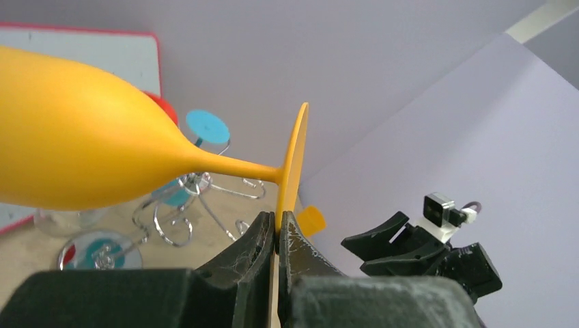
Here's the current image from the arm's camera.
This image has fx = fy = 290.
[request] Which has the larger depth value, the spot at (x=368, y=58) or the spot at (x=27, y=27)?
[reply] the spot at (x=368, y=58)
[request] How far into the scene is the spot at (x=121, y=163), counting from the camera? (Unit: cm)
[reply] 12.9 centimetres
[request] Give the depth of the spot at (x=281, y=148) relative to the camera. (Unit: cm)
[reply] 109.6 centimetres
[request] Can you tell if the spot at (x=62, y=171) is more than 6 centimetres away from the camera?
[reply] yes
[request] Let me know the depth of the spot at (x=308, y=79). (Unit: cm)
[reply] 88.5 centimetres
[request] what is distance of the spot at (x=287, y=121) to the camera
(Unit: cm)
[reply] 99.8 centimetres
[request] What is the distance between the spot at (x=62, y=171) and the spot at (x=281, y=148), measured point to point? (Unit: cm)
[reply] 97.7 centimetres
